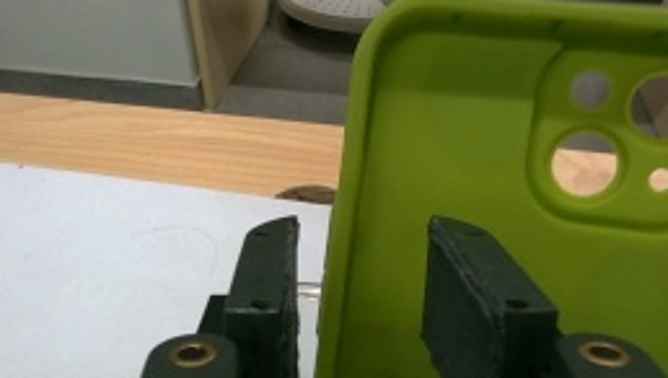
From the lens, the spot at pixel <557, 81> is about 11.4 centimetres away.
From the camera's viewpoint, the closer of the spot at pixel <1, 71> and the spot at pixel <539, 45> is the spot at pixel <539, 45>.
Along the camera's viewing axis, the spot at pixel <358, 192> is 11.6 centimetres out.
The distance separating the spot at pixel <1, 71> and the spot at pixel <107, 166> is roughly 146.8 centimetres.
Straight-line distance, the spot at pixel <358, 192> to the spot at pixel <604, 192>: 4.9 centimetres.
